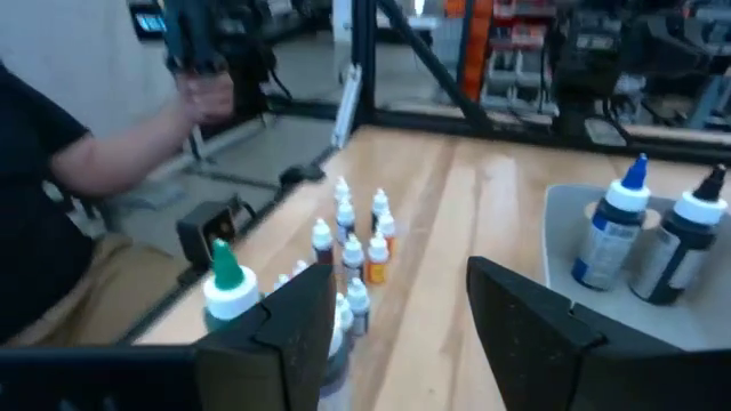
1. Tell me the sideways offset of the white cap located at (359,300) relative to the end effector. Answer in a sentence.
Measured left/right from the fingertips, the white cap located at (359,300) sits 1.7 centimetres to the left.
2. How far off is the blue-topped bottle located at (618,218) from the hand's fingertips? Answer in a sentence.
Measured at the fingertips, my distance to the blue-topped bottle located at (618,218) is 25.8 centimetres.
3. Estimate the distance between the camera and the white cap located at (359,300). Answer in a sentence.
The white cap located at (359,300) appears at a camera distance of 26.7 centimetres.
4. Report the white cap located at (359,300)'s offset above or below the gripper's aim line in the end effector's frame. Answer in a sentence.
Viewed through the wrist-mounted camera, the white cap located at (359,300) is displaced vertically from the gripper's boresight by 10.1 centimetres down.
